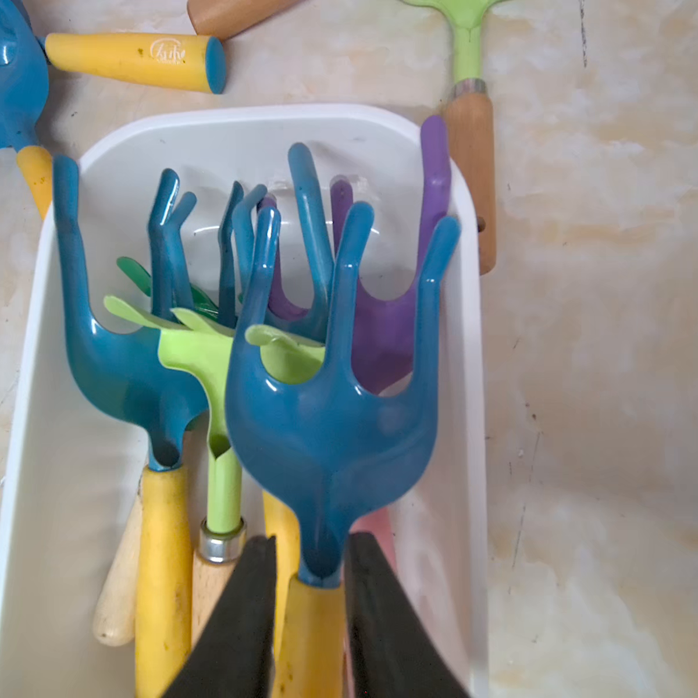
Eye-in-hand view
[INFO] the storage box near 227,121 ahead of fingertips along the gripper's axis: 4.4 inches.
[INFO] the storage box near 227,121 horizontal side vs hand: Left.
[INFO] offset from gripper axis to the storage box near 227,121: Left 1.3 inches, up 3.6 inches.
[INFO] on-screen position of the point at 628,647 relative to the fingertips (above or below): Below.
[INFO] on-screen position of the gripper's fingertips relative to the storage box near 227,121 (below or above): Below.
